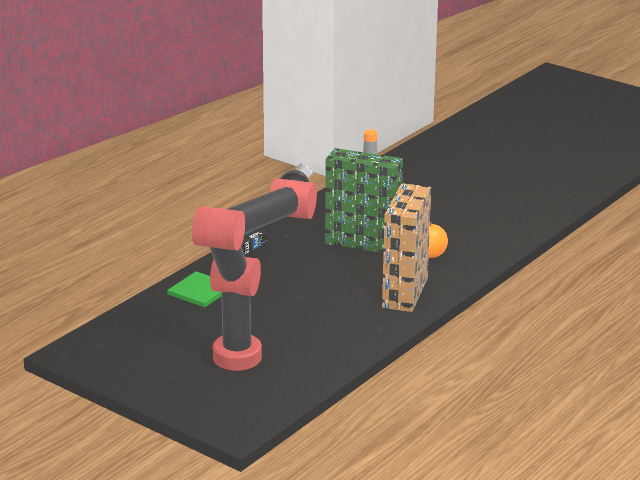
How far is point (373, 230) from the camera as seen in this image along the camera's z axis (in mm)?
3652

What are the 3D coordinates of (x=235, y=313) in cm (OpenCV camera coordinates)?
(-16.2, 14.1, 319.9)

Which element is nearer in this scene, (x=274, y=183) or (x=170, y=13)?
(x=274, y=183)

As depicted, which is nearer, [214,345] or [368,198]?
[214,345]

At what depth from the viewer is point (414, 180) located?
13.115 feet

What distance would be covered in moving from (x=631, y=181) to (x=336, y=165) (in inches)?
32.10

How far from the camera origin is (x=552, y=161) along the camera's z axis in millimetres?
4096

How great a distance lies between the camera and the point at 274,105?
587.3 centimetres

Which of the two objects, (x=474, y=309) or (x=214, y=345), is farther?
(x=474, y=309)

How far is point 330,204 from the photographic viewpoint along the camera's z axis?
3659mm

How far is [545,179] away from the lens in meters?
4.01

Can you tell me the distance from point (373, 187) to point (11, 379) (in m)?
1.54

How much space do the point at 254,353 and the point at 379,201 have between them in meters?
0.55

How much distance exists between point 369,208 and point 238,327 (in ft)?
1.80

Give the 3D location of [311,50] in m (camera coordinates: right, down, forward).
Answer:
(-0.029, -0.644, 5.670)

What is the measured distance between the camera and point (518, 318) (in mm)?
4992

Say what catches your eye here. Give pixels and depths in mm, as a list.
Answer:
- tile (195, 290): 3500 mm

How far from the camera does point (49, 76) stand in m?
5.83
